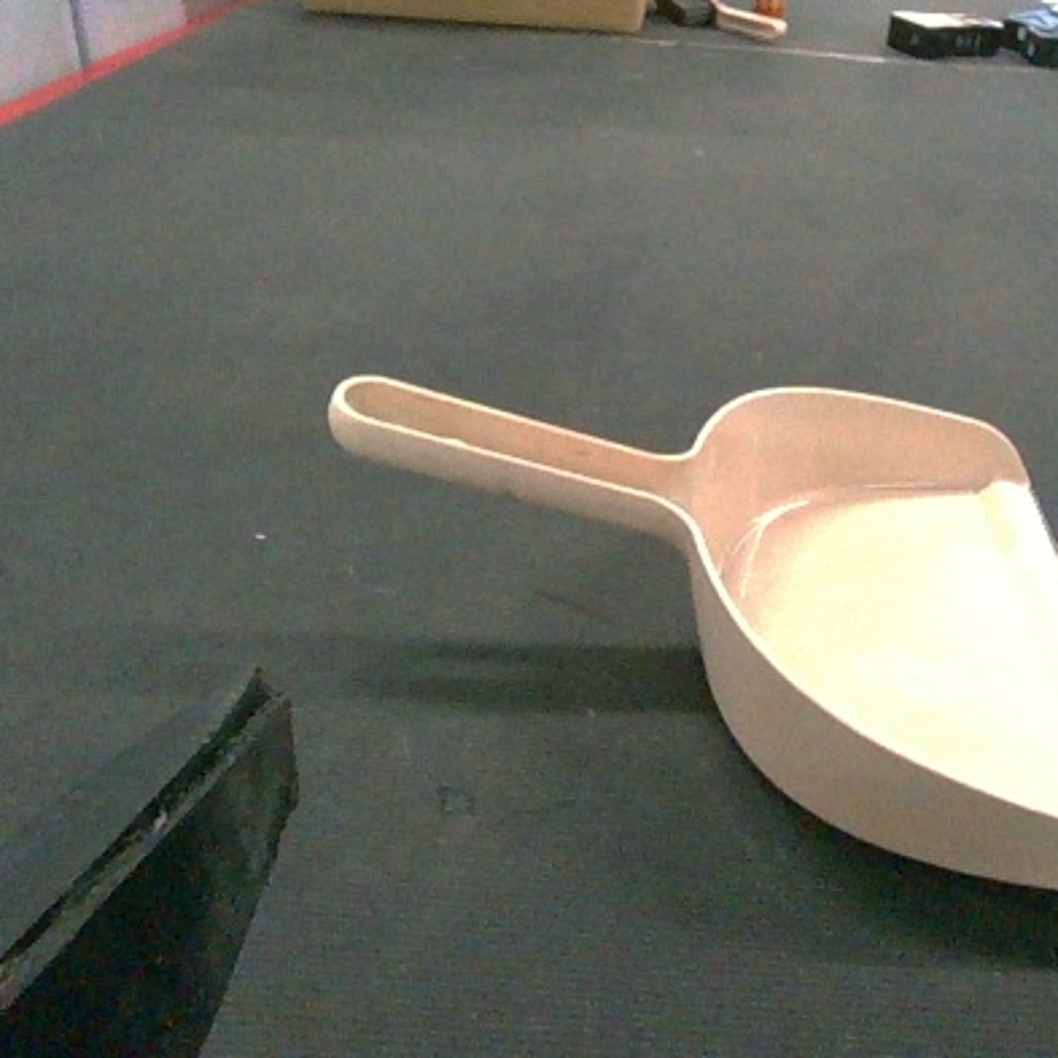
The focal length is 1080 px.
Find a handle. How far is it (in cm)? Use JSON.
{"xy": [407, 426], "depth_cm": 37.9}
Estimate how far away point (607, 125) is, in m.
1.062
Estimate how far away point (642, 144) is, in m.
1.013
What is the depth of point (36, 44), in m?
1.087
